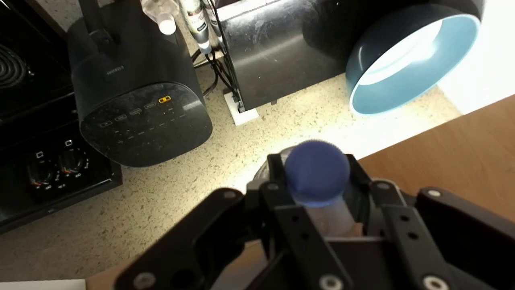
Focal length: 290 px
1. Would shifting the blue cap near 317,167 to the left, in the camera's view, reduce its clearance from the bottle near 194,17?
yes
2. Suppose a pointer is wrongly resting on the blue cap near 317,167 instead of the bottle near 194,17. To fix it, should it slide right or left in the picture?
left
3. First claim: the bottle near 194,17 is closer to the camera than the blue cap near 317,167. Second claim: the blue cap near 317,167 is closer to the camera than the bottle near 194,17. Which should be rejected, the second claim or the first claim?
the first claim
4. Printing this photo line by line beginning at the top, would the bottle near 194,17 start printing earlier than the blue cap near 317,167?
yes
